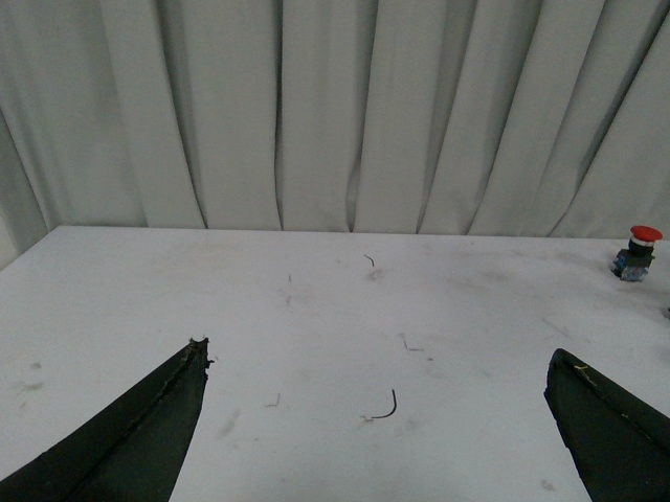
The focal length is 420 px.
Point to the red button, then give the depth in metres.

638,254, 0.586 meters

